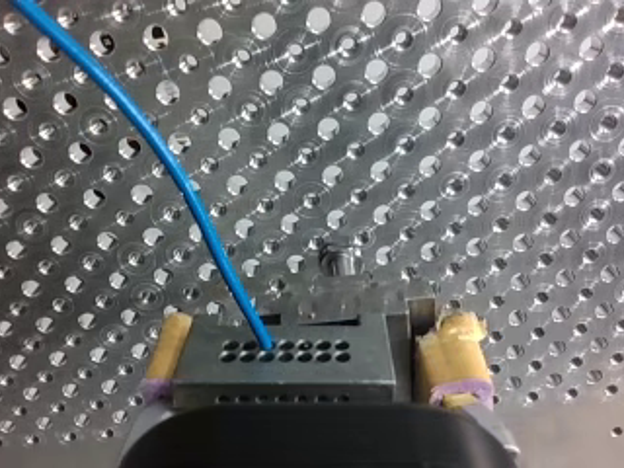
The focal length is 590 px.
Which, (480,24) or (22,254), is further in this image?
(22,254)

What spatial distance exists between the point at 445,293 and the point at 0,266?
200 mm

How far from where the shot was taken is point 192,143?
236 millimetres

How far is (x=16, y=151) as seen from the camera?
238 mm

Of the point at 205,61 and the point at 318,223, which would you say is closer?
the point at 205,61

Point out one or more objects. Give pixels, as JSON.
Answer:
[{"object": "thin blue cable", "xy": [160, 155]}]

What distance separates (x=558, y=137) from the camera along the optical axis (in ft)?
0.776

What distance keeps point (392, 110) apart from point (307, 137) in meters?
0.035

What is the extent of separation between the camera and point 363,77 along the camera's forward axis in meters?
0.225

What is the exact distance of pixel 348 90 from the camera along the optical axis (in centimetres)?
22.8

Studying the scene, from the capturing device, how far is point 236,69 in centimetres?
22.4

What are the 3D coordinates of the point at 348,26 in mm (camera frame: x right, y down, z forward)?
(13, -76, 217)

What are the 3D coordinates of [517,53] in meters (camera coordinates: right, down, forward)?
(0.077, -0.067, 0.222)

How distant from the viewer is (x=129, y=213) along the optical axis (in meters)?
0.251

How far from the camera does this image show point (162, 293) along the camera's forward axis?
268 mm

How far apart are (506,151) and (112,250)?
0.172 meters

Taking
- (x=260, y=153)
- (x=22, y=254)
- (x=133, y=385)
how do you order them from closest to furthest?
1. (x=260, y=153)
2. (x=22, y=254)
3. (x=133, y=385)

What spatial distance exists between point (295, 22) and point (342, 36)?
1.8cm
